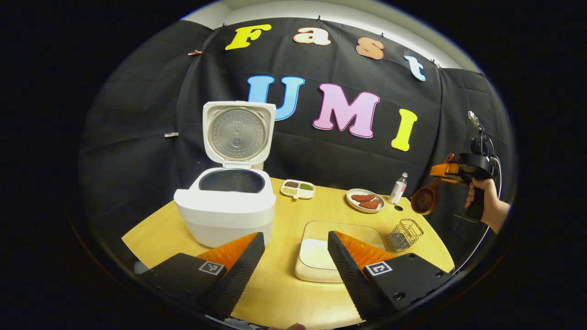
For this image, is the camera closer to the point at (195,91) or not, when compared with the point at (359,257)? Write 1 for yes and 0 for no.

0

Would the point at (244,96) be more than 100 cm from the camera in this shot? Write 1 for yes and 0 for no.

0

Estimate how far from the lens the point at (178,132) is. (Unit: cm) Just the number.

73.4

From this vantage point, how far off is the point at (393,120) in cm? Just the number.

69.1

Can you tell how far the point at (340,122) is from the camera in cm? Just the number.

73.7

